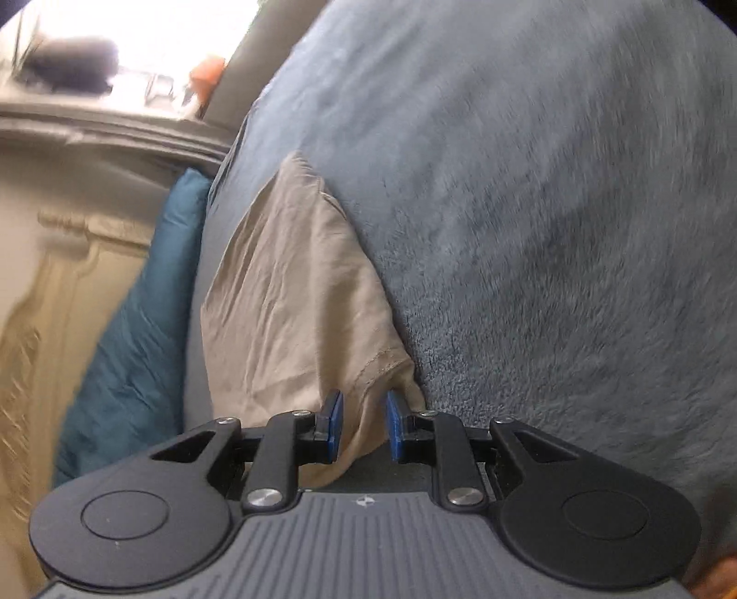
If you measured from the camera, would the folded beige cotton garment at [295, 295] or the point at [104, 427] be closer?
The folded beige cotton garment at [295, 295]
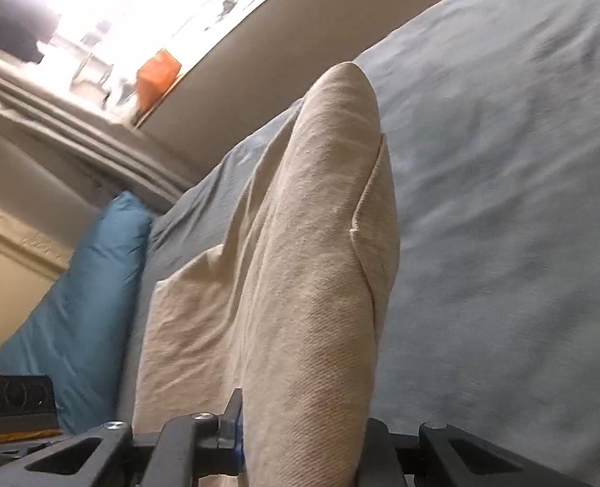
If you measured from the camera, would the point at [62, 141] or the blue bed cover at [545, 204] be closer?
The blue bed cover at [545, 204]
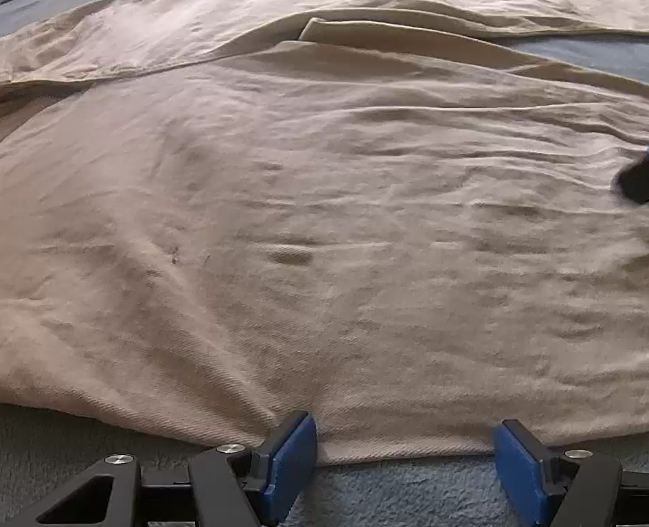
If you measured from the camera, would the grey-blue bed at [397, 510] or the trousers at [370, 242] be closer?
The grey-blue bed
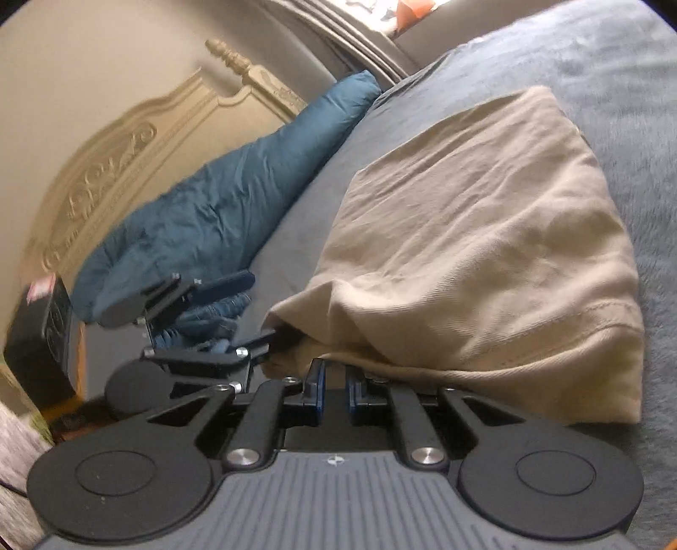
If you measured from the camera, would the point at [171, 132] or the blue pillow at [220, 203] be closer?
The blue pillow at [220, 203]
